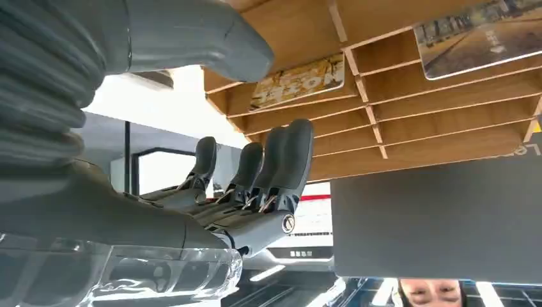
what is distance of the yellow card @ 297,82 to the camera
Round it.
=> 16cm.
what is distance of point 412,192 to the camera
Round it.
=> 30cm.
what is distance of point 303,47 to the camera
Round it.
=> 17cm.
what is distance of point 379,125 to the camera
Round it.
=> 24cm.
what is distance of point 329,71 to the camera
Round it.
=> 15cm.
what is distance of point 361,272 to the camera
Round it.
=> 30cm.
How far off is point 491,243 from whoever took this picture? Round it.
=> 26cm.
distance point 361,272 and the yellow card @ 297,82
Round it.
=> 24cm.
